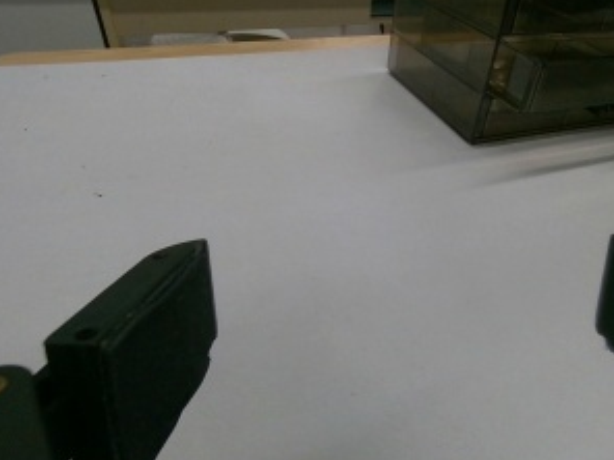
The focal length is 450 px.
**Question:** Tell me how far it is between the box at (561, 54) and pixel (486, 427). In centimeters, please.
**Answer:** About 24.0 cm

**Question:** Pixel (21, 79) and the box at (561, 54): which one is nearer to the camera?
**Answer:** The box at (561, 54)

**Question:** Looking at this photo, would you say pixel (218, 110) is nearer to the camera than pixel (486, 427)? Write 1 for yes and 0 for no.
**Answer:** 0

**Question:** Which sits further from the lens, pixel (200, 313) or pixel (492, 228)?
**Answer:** Pixel (492, 228)

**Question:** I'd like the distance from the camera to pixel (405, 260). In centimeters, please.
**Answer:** About 20.9 cm

